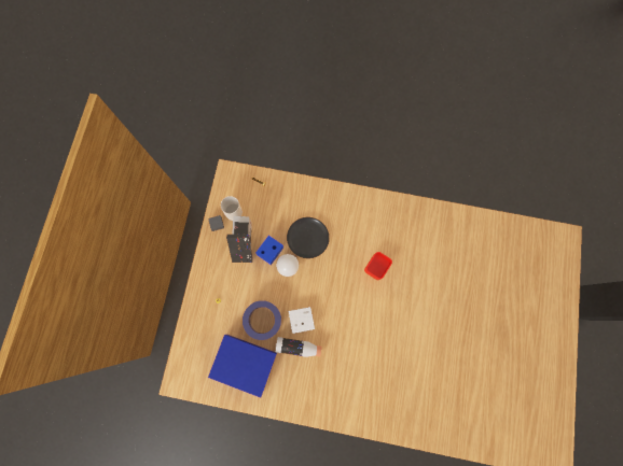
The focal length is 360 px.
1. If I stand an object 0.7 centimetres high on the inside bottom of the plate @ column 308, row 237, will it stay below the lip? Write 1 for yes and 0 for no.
1
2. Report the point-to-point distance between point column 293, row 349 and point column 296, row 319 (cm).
8.5
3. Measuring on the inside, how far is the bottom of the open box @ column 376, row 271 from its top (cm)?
2.6
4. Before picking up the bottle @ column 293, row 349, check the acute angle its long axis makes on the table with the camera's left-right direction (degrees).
8
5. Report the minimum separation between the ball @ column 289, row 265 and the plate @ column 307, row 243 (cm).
1.4
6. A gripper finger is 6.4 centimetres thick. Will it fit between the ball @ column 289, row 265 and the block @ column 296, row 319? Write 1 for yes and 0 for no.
1
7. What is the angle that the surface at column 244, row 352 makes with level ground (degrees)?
0
